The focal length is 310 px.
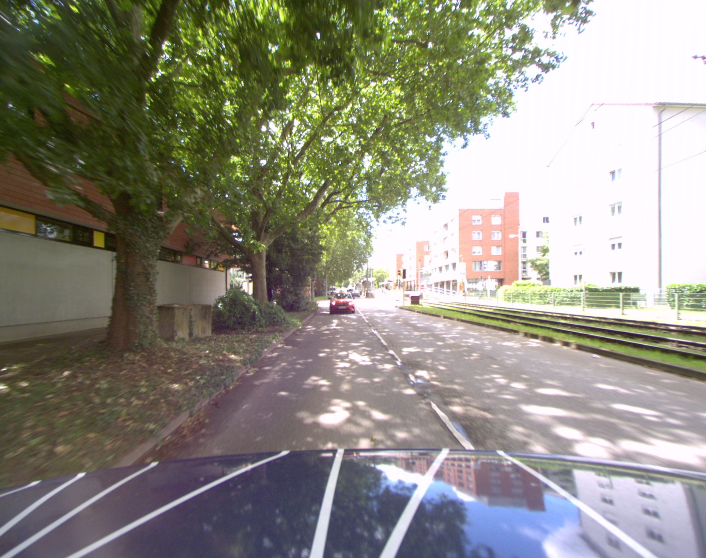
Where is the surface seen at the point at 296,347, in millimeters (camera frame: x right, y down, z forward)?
(-1712, 2067, 9121)

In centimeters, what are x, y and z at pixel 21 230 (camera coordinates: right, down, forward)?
(-984, -143, 891)

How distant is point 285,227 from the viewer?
507 inches

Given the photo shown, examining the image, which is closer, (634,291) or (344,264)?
(634,291)

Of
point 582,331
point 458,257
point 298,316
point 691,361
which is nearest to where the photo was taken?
point 691,361

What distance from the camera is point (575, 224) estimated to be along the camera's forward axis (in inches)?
1196

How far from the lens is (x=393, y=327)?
44.1 ft

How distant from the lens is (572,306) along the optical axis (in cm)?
2210

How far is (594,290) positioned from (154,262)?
79.3 ft

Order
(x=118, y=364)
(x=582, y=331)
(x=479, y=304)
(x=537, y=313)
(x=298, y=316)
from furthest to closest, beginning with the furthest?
(x=479, y=304) > (x=537, y=313) > (x=298, y=316) > (x=582, y=331) > (x=118, y=364)

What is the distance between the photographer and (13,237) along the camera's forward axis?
8.65m

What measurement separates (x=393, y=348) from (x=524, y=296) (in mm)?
23168

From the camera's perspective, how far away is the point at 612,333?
35.1 feet

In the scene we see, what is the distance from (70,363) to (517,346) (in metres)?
10.1

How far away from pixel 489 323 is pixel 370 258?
48.2 m

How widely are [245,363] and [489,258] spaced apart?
188 ft

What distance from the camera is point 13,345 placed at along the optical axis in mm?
8428

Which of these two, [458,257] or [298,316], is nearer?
[298,316]

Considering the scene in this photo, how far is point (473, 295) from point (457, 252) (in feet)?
84.8

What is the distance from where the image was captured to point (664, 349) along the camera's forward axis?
8.76 metres

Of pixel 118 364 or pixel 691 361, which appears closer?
pixel 118 364

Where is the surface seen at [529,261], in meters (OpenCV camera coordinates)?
(29.35, -2.86, 53.26)

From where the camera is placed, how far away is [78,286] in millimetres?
10693
